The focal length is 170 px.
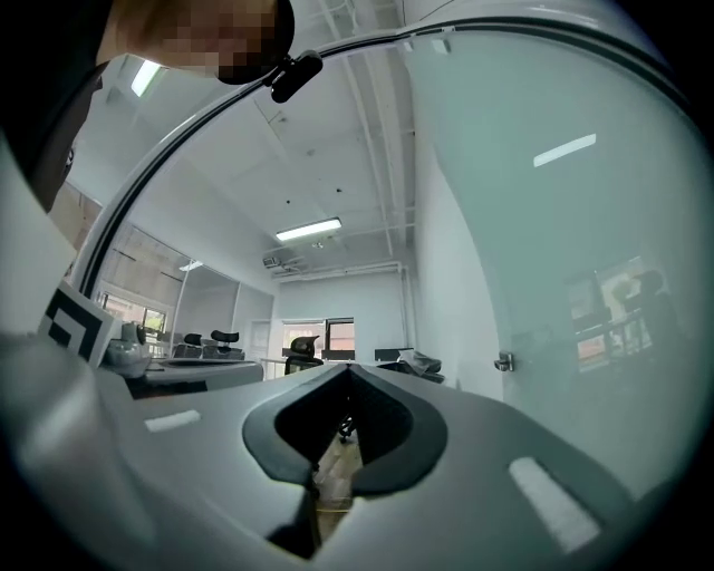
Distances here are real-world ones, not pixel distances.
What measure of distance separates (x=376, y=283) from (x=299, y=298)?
2.206 meters

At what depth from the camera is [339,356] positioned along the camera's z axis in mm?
3861

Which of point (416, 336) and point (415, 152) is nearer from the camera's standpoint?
point (415, 152)

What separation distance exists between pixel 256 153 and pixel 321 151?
3.474 feet

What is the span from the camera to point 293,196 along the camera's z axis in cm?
297.9

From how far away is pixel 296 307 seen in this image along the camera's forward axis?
15.152 ft

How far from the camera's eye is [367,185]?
2.712 meters

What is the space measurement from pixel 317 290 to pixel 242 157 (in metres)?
3.453

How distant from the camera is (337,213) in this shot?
3402 millimetres

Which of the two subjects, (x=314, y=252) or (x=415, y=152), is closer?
(x=415, y=152)

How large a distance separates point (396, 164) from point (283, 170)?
5.980 ft

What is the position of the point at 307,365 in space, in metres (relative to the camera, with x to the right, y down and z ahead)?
(-0.385, 0.649, 1.283)

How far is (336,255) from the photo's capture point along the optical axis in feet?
15.088

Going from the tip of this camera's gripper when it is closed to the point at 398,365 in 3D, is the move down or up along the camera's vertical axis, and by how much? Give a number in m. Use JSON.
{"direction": "down", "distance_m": 0.855}

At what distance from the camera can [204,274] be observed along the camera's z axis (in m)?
2.678

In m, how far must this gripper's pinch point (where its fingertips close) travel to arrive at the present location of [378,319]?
3.897

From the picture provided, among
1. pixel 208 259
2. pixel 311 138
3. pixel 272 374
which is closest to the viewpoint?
pixel 311 138

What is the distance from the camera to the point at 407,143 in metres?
1.851

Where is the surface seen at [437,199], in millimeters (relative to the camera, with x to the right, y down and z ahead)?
(859, -896, 1523)

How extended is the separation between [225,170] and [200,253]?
162.4 cm

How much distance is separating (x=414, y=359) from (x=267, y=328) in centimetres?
393.5

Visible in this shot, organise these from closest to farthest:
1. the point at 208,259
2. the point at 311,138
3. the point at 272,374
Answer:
1. the point at 311,138
2. the point at 208,259
3. the point at 272,374

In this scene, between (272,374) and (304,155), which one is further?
(272,374)

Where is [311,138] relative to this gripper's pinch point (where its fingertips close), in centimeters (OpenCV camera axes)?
(-58.5, -210.4, 176.8)

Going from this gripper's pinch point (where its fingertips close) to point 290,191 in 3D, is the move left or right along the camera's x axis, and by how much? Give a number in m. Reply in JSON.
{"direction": "left", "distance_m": 1.197}

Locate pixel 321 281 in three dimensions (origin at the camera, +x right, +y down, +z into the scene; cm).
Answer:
(-89.9, -12.2, 460.8)

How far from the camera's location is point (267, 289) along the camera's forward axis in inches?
170.91
